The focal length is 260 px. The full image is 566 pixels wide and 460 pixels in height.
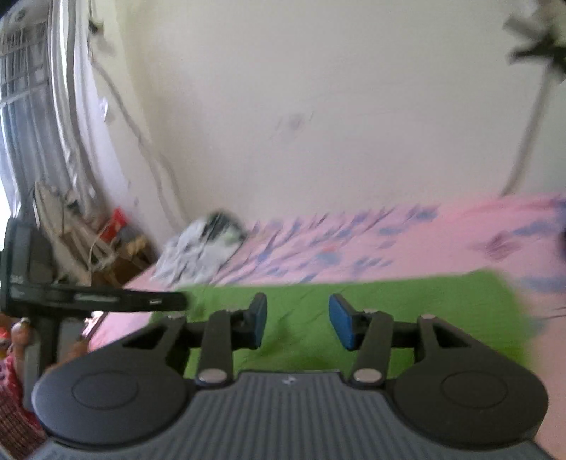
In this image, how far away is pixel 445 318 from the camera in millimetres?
180

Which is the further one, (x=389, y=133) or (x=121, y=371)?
(x=389, y=133)

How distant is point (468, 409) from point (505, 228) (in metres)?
0.413

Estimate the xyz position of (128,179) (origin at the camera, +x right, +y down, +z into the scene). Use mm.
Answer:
(-568, -189, 768)

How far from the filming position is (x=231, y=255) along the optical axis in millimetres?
576

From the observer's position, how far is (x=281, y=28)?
410mm

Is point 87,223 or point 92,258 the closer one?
point 92,258

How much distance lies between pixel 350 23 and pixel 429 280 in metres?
0.437

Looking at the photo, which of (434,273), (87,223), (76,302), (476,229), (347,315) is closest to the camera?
(347,315)

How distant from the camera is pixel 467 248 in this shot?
31.5 cm

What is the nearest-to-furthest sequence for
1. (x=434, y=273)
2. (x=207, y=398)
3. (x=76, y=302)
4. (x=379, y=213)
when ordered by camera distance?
(x=207, y=398)
(x=76, y=302)
(x=434, y=273)
(x=379, y=213)

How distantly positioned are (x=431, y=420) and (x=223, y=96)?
687mm

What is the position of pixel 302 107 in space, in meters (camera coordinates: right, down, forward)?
(0.021, -0.258, 0.487)

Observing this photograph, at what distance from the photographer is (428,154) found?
0.399m

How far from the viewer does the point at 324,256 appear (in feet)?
1.461

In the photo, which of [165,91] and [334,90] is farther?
[165,91]

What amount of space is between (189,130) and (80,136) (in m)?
0.671

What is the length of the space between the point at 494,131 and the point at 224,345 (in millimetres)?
469

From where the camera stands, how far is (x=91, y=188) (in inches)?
38.43

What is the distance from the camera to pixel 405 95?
37.0 centimetres

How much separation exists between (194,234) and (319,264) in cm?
30.9

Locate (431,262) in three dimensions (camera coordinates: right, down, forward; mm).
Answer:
(193, 39, 324)

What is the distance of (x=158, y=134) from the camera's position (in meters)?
0.788
